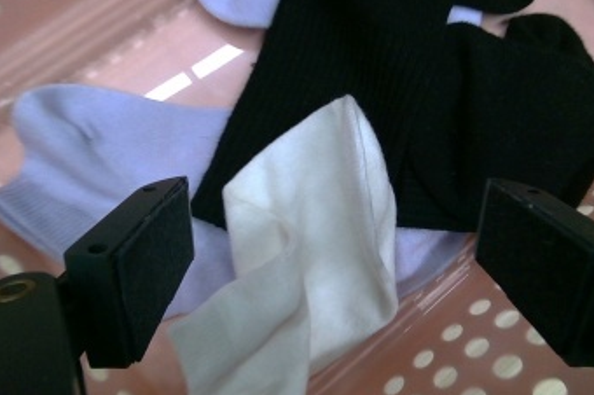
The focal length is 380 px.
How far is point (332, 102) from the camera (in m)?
0.14
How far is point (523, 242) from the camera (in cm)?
8.6
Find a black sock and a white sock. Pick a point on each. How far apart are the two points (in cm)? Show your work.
Black sock: pixel (428, 102), depth: about 14.5 cm
White sock: pixel (317, 226), depth: about 13.8 cm
Gap across the image: about 6.4 cm
Depth gap = 14.5 - 13.8 = 0.7 cm
Straight-line distance = sqrt(gap across the image^2 + depth gap^2) = sqrt(6.4^2 + 0.7^2) = 6.4 cm
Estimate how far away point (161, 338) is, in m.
0.15
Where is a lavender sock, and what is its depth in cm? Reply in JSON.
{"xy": [98, 147], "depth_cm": 14.5}
